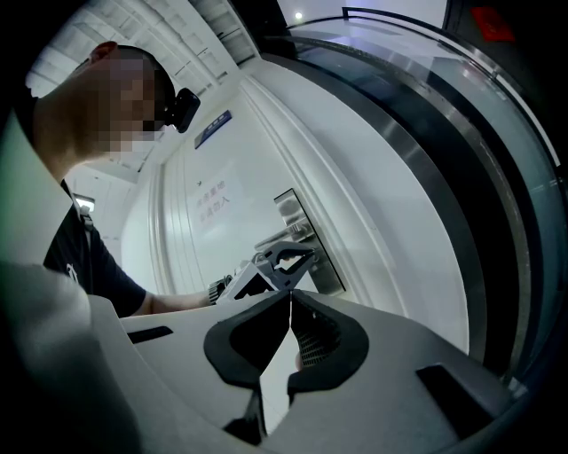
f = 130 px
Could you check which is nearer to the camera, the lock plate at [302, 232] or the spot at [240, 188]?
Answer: Looks like the lock plate at [302, 232].
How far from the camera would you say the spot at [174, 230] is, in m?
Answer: It's 0.600 metres away.
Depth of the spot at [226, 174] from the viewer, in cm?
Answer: Somewhere near 51.3 centimetres.
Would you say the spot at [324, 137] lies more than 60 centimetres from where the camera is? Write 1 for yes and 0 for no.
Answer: 0
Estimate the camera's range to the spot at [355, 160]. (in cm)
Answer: Approximately 32.7 centimetres.
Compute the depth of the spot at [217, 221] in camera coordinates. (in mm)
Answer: It's 490 millimetres away.
